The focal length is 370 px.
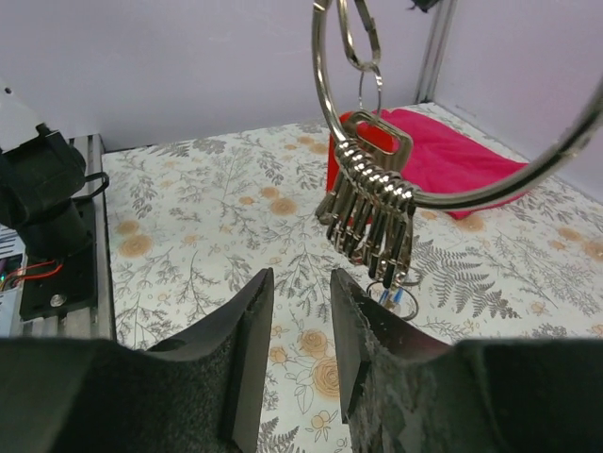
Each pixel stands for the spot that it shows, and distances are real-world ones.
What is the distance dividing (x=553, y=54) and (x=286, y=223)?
21.09 inches

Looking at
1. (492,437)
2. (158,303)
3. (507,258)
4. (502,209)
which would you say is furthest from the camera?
(502,209)

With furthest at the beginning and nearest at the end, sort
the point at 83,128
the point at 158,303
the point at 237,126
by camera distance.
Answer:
the point at 237,126 → the point at 83,128 → the point at 158,303

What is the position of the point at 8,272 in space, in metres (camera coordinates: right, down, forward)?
(-0.340, 0.048, 0.418)

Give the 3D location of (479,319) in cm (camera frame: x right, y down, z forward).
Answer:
(18.9, 9.6, 39.8)

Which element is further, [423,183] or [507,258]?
[423,183]

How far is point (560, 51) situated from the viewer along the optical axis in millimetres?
600

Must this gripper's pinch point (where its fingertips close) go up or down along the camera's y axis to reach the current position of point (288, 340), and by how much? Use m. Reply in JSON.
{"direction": "down", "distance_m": 0.091}

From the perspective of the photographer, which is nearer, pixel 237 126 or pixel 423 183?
pixel 423 183

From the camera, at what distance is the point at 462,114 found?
811mm

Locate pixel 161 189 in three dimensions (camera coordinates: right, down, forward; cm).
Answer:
(-21.4, -6.2, 55.1)

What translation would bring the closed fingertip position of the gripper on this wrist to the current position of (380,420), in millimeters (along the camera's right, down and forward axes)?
(14, 14, -86)

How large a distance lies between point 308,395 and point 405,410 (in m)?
0.301

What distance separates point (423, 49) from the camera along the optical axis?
83.0 cm

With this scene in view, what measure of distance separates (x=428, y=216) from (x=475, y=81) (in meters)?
0.416

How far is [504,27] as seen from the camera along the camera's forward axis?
677 mm

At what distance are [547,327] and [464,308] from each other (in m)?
0.087

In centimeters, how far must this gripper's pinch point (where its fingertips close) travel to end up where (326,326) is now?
24.9

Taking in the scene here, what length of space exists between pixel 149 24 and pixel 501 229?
63.1cm

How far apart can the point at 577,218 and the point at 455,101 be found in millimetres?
402

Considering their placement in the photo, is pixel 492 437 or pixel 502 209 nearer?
pixel 492 437

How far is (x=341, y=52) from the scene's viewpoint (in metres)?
0.752

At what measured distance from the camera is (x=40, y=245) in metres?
0.402

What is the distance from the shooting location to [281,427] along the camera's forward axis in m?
0.307

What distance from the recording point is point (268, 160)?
624mm

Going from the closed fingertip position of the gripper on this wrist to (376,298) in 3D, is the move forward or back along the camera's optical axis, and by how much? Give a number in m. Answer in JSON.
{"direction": "forward", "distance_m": 0.265}

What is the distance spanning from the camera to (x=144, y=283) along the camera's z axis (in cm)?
41.5
